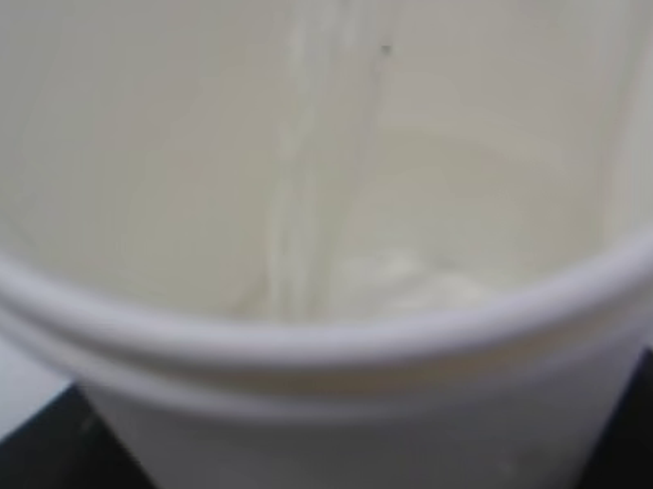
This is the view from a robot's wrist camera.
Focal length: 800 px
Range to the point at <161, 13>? 94mm
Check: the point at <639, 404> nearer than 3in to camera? no
